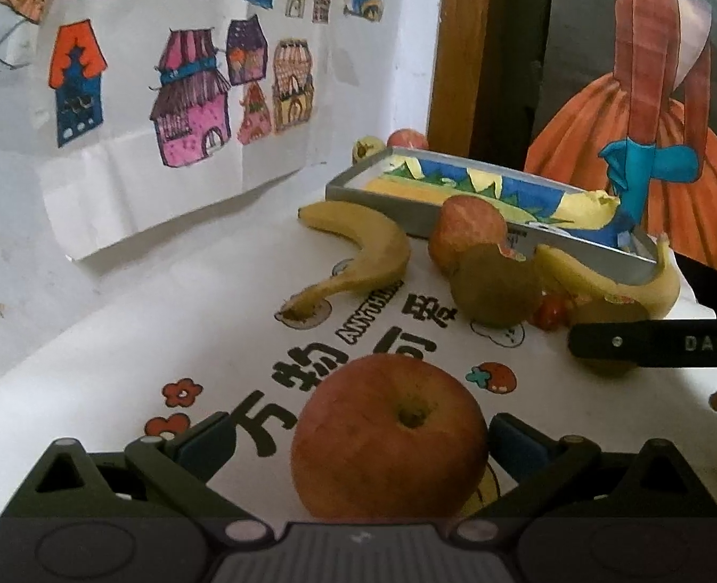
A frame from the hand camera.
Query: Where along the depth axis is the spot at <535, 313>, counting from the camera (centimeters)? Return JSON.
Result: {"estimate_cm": 26.3}
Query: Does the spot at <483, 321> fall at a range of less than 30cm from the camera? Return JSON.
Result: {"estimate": true}
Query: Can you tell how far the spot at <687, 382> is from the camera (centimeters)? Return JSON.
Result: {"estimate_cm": 22.0}
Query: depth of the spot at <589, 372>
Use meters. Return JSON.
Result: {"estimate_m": 0.227}
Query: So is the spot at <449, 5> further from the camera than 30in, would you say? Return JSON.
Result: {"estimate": false}
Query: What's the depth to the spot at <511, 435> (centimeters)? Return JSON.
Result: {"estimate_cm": 11.4}
